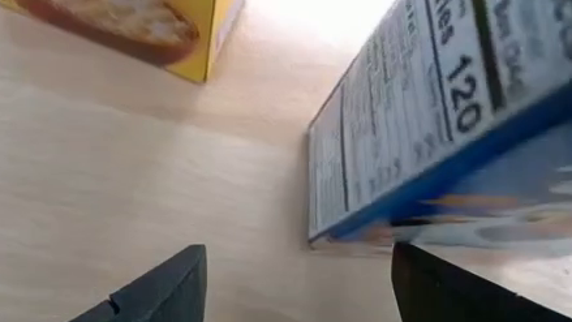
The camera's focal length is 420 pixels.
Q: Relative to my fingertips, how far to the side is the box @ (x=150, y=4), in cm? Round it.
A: 4 centimeters to the left.
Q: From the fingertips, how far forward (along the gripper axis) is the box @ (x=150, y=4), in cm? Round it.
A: 2 centimeters.
